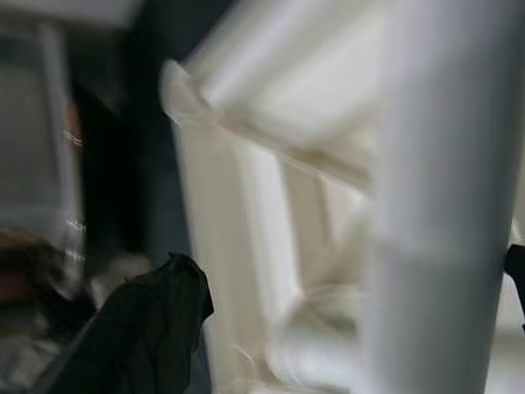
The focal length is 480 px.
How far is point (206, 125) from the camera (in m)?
0.419
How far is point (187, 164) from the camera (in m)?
0.440
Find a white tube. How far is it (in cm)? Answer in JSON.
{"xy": [467, 4], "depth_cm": 8.8}
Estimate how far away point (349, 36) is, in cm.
27.0
